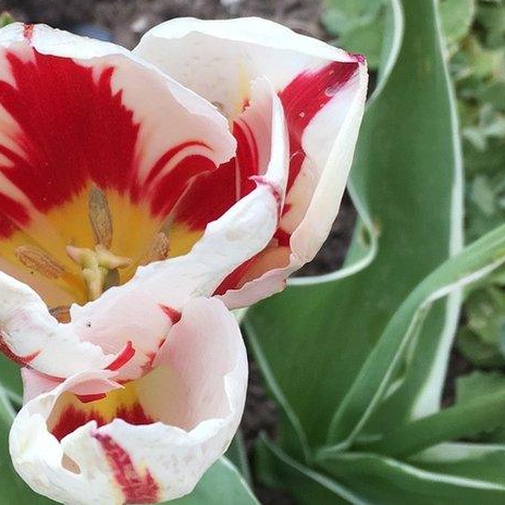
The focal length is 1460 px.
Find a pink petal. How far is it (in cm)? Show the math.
Position in the image: (307, 115)
Opposite edges: (242, 20), (313, 257)
Size in pixels = sqrt((313 - 242)**2 + (257 - 20)**2) = 247 px
Physical size ~ 4.2 cm
Depth = focal length * physical size / size in pixels = 1460 * 4.2 / 247 = 24.8 cm
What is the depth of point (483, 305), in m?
0.469
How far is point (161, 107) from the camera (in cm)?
26.4
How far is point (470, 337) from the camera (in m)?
0.468
